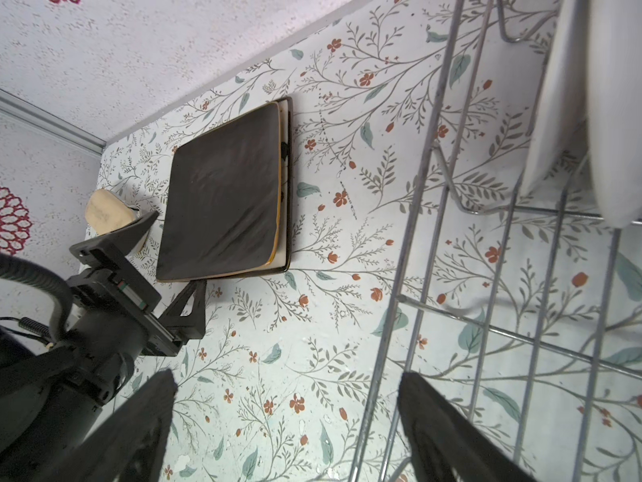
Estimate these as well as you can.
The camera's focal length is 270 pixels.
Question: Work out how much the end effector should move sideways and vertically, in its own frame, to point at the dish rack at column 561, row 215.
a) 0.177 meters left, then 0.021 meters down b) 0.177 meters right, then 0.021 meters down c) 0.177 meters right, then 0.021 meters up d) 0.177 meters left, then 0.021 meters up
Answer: c) 0.177 meters right, then 0.021 meters up

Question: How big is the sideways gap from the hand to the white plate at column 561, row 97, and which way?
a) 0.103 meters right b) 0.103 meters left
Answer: a) 0.103 meters right

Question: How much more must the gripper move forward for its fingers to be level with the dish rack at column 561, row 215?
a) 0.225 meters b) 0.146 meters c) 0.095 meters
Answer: c) 0.095 meters

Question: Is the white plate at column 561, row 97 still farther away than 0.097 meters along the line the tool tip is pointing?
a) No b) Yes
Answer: a) No

